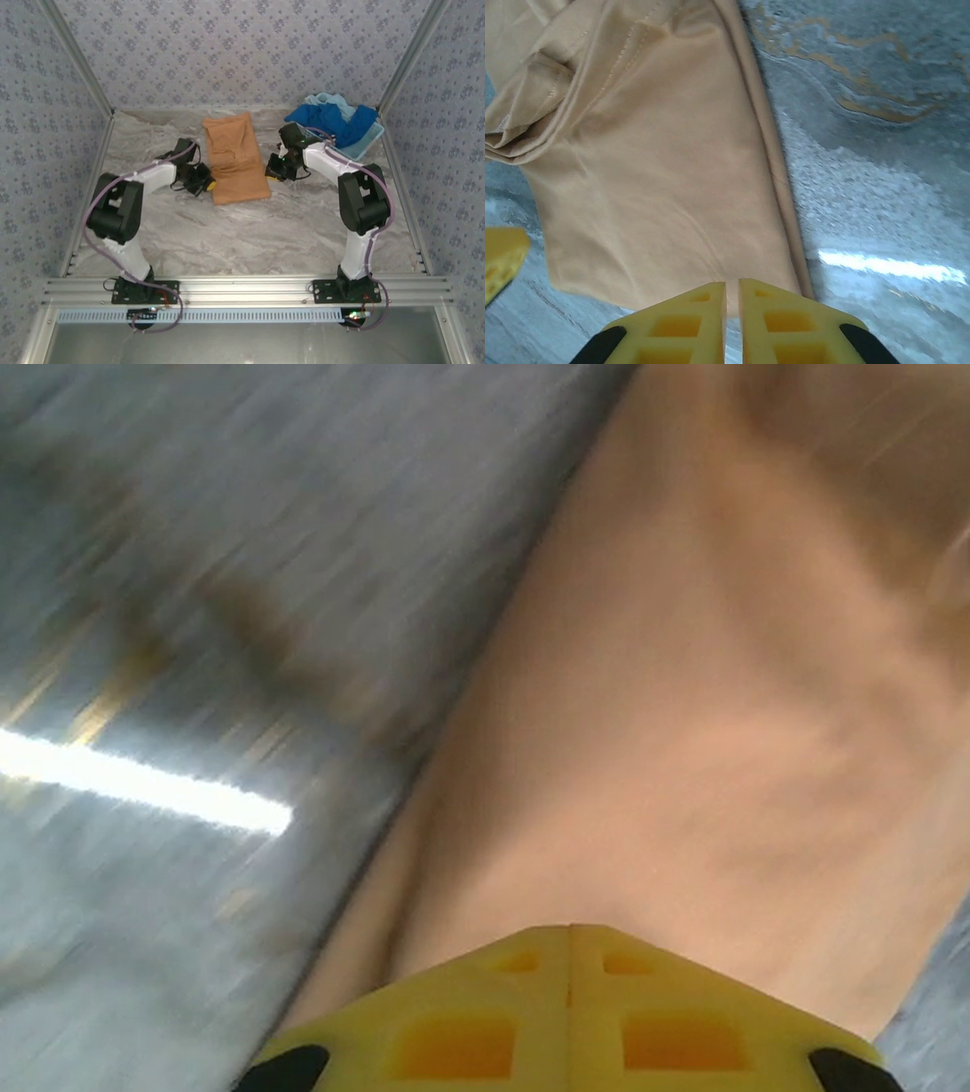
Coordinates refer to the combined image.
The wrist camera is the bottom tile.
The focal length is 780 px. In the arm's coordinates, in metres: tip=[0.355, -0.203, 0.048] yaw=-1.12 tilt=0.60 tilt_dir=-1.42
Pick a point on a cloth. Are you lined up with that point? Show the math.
Cloth: at (744, 700)
Going straight down, the gripper lands at: (476, 849)
Error right in the picture ≈ 0.046 m
Error up in the picture ≈ 0.009 m
Picture right, in the arm's axes = (cos(yaw), sin(yaw)) = (cos(-1.12), sin(-1.12)) = (0.436, -0.900)
Picture up, in the arm's axes = (-sin(yaw), cos(yaw)) = (0.900, 0.436)
Move = error right · picture right + error up · picture up = 0.046 · (0.436, -0.900) + 0.009 · (0.900, 0.436) = (0.028, -0.037) m
Goal = tip + move = (0.355, -0.203) + (0.028, -0.037) = (0.383, -0.240) m
Distance to move = √(0.028² + (-0.037)²) = 0.046 m
Lined up (within 0.02 m)? 0.046 ≥ 0.02, so no
